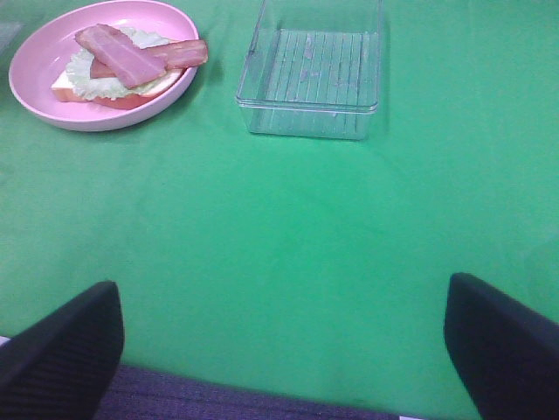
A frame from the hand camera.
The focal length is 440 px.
Could you figure out which of point column 48, row 68 and point column 315, row 200 is farther away? Return JSON.
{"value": "point column 48, row 68"}
What's the camera depth reading for point column 120, row 213, in centimeters? Return JSON.
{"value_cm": 39}
Say how far point column 48, row 68 is from point column 505, row 14. Measure in centimeters. Return JSON.
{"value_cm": 52}
How far off is point column 505, row 14 from whoever took this picture, in centimeters? Return JSON.
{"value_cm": 51}
